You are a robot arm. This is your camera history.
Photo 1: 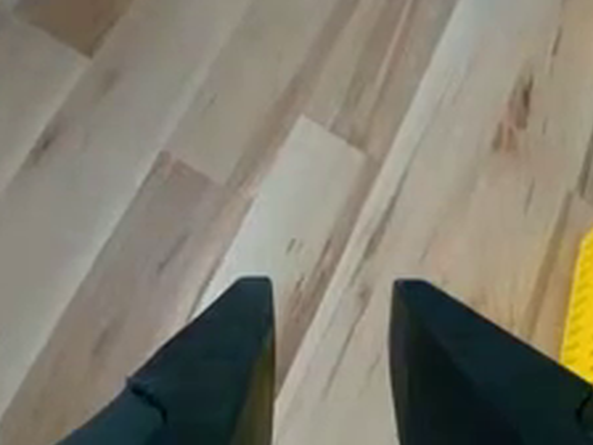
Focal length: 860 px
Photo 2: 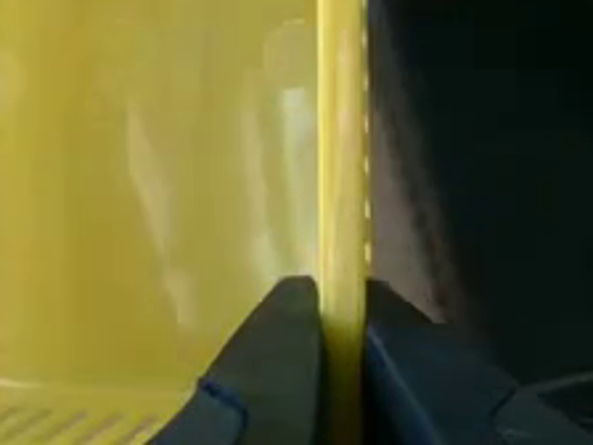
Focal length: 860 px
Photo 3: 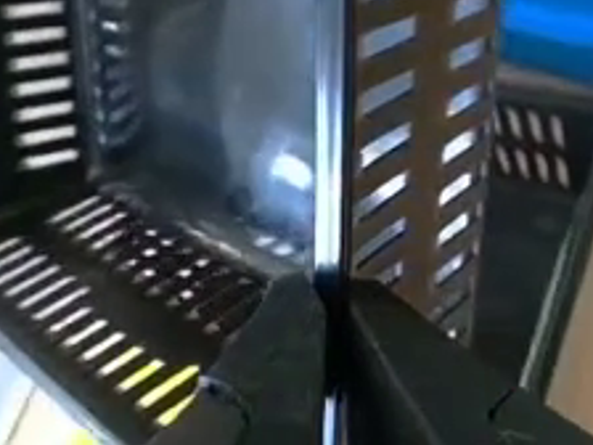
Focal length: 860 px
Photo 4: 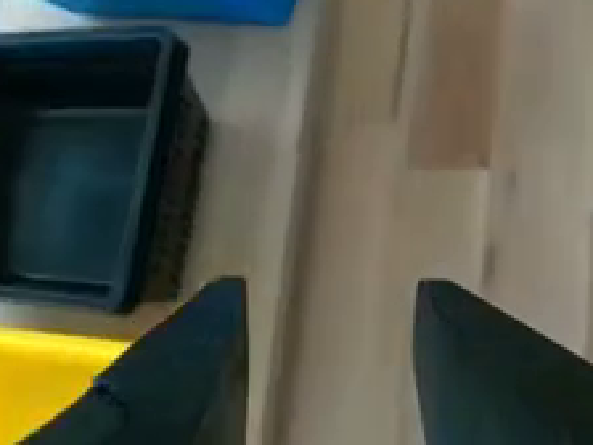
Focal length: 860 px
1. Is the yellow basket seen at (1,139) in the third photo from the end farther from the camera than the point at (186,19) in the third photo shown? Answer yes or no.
No
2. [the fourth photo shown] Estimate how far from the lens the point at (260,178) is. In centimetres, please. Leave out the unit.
38.0
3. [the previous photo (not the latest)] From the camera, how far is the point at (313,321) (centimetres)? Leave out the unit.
9.1
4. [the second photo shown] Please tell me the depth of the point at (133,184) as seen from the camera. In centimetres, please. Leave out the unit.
17.0
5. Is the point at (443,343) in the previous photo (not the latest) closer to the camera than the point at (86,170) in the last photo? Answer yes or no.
Yes
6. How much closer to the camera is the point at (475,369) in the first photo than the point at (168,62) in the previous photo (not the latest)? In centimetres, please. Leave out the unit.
13.9
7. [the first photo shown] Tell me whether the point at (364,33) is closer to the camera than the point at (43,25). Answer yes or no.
No
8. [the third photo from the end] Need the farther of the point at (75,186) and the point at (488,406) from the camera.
point at (75,186)
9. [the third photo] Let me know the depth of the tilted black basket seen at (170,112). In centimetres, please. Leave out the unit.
22.5
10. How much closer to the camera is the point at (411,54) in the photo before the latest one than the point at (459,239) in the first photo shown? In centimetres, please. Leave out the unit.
27.6
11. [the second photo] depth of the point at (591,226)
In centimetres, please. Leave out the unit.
29.8
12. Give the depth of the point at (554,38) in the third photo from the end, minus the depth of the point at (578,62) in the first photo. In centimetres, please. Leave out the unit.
-13.3
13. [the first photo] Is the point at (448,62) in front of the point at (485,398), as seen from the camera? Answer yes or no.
No
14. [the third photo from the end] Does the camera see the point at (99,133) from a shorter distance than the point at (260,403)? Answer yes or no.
No
